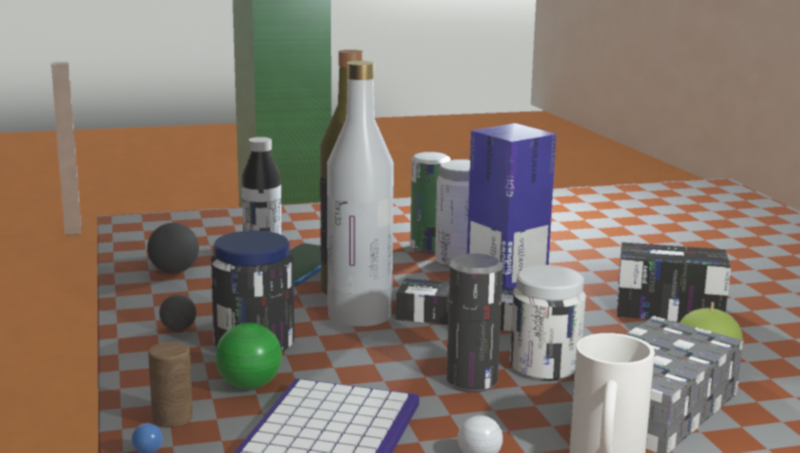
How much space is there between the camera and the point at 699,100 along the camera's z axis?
4.680 m

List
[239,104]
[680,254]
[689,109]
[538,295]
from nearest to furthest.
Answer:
[538,295]
[680,254]
[239,104]
[689,109]

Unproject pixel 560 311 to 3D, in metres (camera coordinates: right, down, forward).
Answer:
(0.163, 0.087, 1.108)

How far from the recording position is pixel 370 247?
4.081ft

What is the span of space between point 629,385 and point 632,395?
11mm

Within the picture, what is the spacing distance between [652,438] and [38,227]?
3294 mm

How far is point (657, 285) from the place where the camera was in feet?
4.224

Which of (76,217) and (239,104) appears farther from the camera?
(76,217)

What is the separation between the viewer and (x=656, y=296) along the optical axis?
129.2 centimetres

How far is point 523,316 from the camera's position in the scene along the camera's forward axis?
1.124 m

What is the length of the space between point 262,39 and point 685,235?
1022 mm

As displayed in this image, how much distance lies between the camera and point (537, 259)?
4.337 feet

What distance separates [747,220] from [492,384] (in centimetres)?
75.6

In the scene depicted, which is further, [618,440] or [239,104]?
[239,104]

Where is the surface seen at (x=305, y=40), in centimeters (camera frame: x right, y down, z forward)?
(-19.7, -38.7, 226.5)

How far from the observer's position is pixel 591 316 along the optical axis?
4.294ft

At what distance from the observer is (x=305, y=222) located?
5.434 feet
